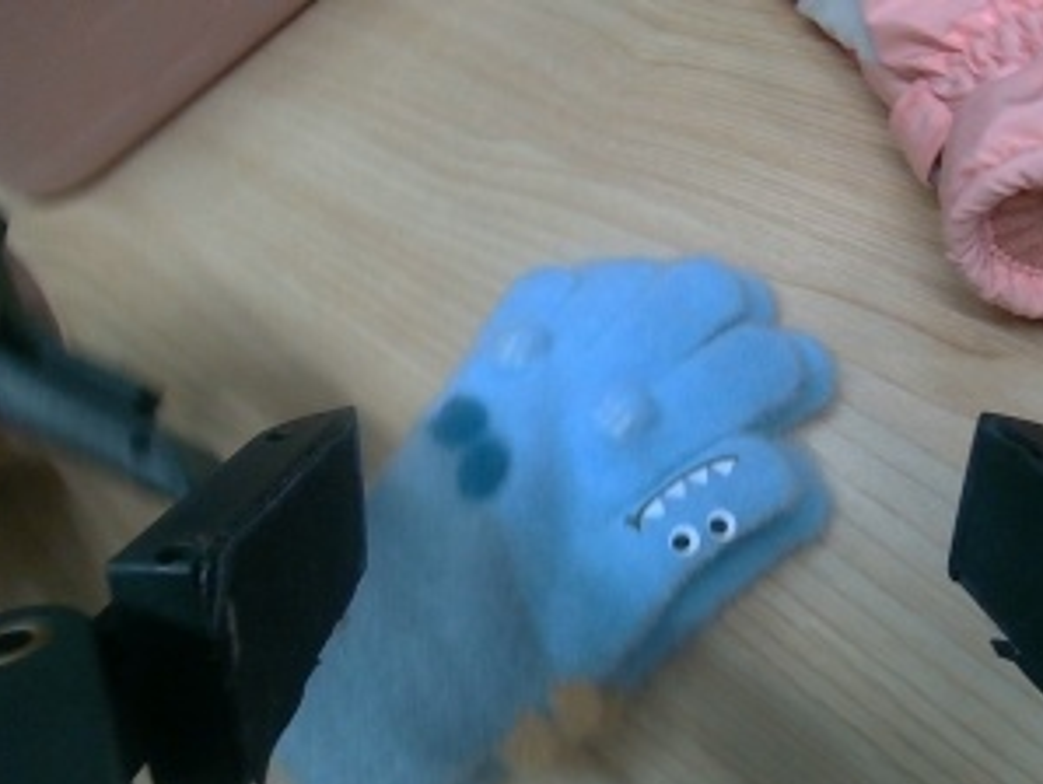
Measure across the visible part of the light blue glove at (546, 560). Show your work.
Actual size ≈ 6.9 cm
Opposite edges: (427, 419), (646, 678)
Size in the image = sqrt((646 - 427)^2 + (678 - 419)^2) = 339 px
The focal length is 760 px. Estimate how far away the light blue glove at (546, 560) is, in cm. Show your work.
Depth = focal length * actual size / size in the image = 760 * 6.9 / 339 = 15.5 cm
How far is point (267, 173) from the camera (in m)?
0.264
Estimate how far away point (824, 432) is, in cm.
16.5
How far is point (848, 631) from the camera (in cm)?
14.3
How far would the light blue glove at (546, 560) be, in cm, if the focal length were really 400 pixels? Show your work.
Depth = focal length * actual size / size in the image = 400 * 6.9 / 339 = 8.1 cm
